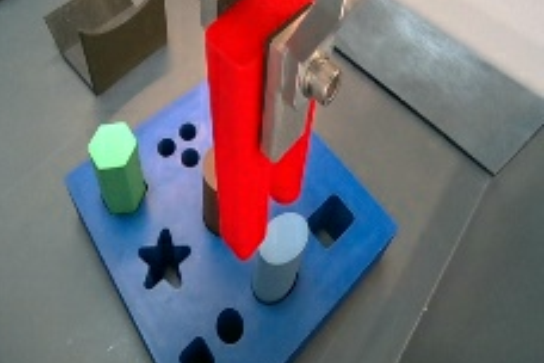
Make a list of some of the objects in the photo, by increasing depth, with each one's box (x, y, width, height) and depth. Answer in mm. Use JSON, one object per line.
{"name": "light blue cylinder", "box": [253, 213, 55, 90], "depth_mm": 277}
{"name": "green hexagonal block", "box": [88, 122, 58, 93], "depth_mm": 313}
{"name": "brown peg", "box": [203, 148, 17, 88], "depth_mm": 315}

